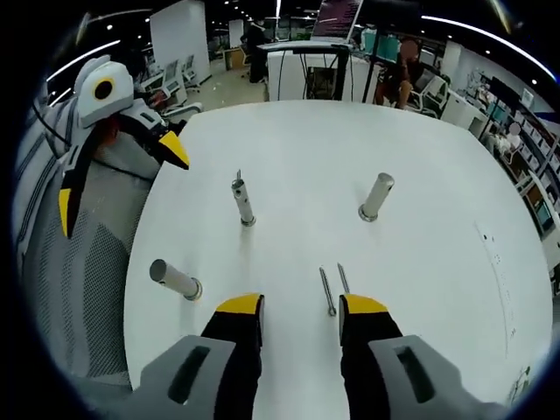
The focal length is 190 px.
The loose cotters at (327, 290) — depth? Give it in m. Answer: I'd say 0.170 m.
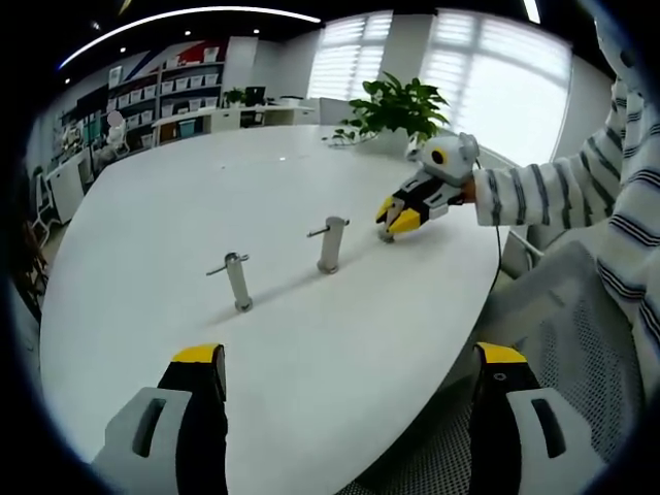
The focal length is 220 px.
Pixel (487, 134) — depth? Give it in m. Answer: I'd say 1.689 m.
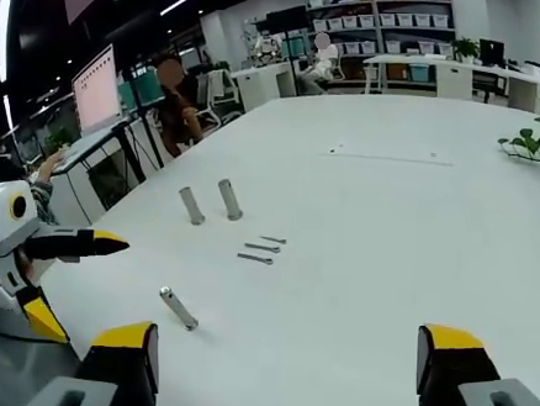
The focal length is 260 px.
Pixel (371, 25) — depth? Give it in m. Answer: I'd say 3.810 m.
